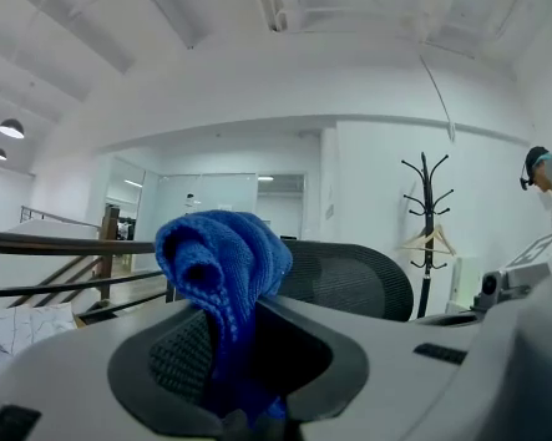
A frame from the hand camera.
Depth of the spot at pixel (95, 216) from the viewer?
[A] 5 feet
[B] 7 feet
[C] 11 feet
[B]
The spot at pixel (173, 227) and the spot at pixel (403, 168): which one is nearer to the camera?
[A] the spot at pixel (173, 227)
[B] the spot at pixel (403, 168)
[A]
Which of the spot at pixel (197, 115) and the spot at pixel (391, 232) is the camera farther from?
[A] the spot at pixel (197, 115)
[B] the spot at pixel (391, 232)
[A]
